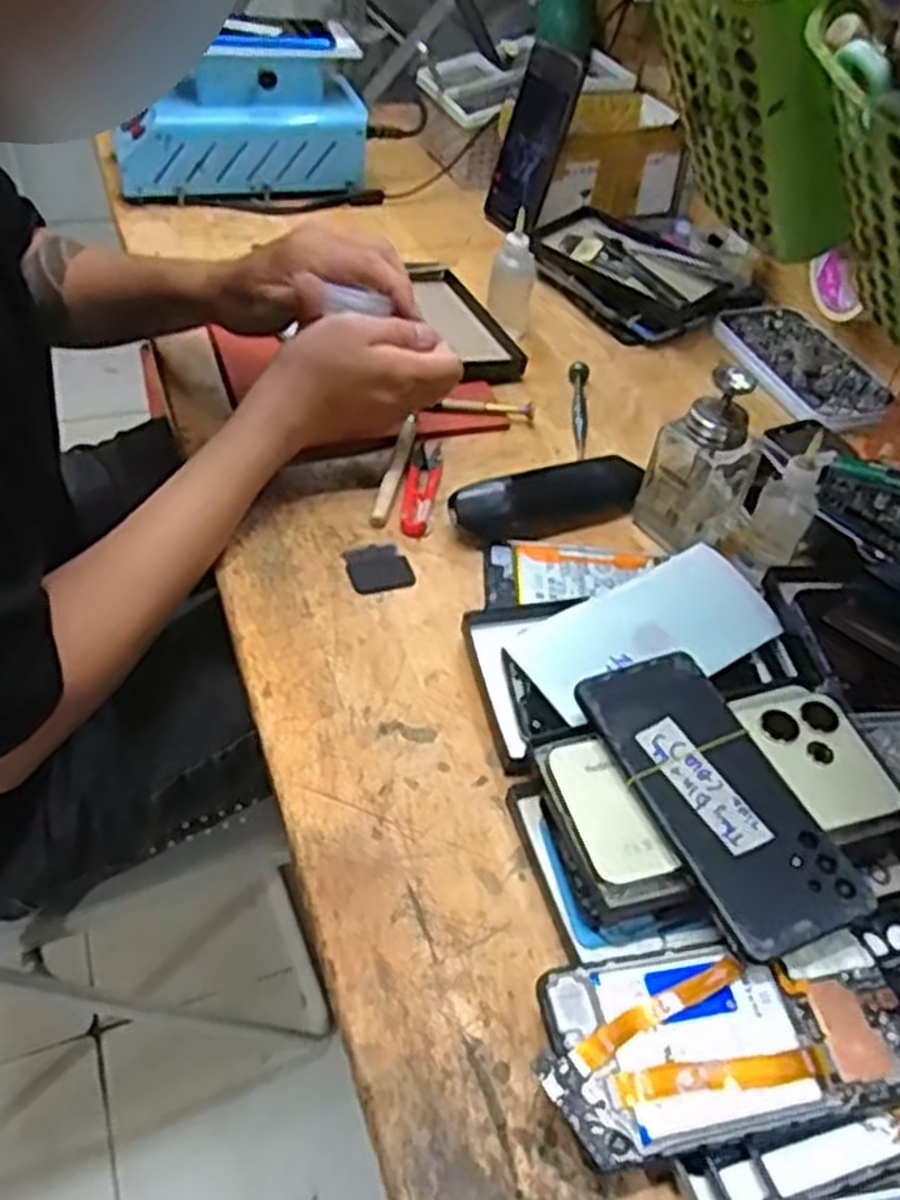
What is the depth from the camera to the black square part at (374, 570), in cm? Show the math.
Opposite edges: (347, 575), (408, 561)
True span parallel to the image plane: about 4.1 cm
Span in the image = sqrt((408 - 347)^2 + (575 - 561)^2) = 63 px
Focal length: about 930 px
Depth = focal length * true span / span in the image = 930 * 4.1 / 63 = 60.5 cm
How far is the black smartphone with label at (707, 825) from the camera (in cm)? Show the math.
Opposite edges: (635, 664), (816, 939)
True span parallel to the image plane: about 16.0 cm
Span in the image = sqrt((816 - 635)^2 + (939 - 664)^2) = 329 px
Depth = focal length * true span / span in the image = 930 * 16.0 / 329 = 45.2 cm
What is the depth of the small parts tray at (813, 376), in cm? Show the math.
Opposite edges: (739, 309), (869, 426)
True span parallel to the image plane: about 15.4 cm
Span in the image = sqrt((869 - 739)^2 + (426 - 309)^2) = 175 px
Depth = focal length * true span / span in the image = 930 * 15.4 / 175 = 81.8 cm
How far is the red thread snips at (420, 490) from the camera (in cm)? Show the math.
Opposite edges: (431, 442), (409, 538)
True span parallel to the image plane: about 6.8 cm
Span in the image = sqrt((431 - 409)^2 + (538 - 442)^2) = 98 px
Depth = focal length * true span / span in the image = 930 * 6.8 / 98 = 64.5 cm
